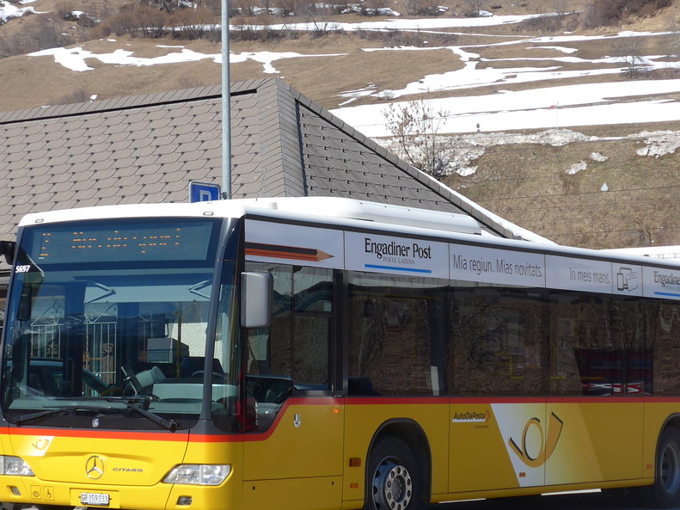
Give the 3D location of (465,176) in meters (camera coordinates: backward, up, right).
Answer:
(-58.92, 3.52, 5.66)

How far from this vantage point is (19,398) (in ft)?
38.2

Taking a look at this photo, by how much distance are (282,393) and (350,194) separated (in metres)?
14.3

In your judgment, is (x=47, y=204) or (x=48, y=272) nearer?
(x=48, y=272)

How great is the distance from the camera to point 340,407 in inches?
462

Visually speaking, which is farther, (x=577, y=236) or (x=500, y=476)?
(x=577, y=236)

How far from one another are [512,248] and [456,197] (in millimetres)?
14657

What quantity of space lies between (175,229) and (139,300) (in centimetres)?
69

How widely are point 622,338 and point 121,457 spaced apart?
702 cm

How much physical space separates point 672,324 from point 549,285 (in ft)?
9.07

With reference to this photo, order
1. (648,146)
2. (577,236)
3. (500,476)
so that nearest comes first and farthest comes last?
(500,476), (577,236), (648,146)

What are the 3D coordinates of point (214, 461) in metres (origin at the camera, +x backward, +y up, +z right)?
(-10.64, -1.69, -1.03)

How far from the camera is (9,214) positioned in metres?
25.5

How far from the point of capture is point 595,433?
15130mm

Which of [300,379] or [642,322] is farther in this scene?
[642,322]

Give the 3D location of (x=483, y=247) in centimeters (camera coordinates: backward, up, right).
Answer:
(-1372, 8, 151)

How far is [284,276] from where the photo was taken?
37.4 ft

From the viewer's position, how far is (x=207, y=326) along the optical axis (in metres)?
10.8

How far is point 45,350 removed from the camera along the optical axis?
37.9 ft

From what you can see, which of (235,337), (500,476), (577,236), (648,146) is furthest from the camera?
(648,146)

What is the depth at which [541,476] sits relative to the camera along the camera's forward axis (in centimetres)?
1430

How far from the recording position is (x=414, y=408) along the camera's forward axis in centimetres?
1258

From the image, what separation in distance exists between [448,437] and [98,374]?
3.69 m
